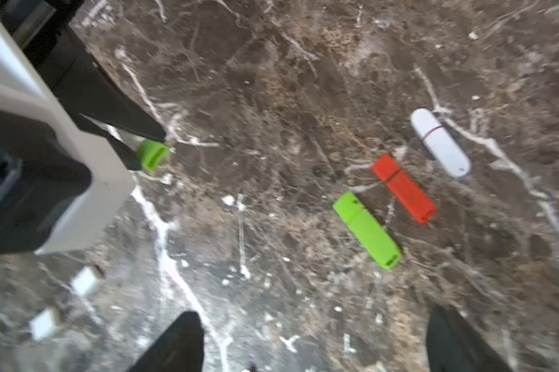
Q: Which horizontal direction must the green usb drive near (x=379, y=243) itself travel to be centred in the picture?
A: left
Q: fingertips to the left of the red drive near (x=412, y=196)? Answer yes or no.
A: yes
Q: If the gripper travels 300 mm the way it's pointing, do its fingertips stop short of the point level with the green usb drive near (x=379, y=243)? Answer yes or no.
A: no
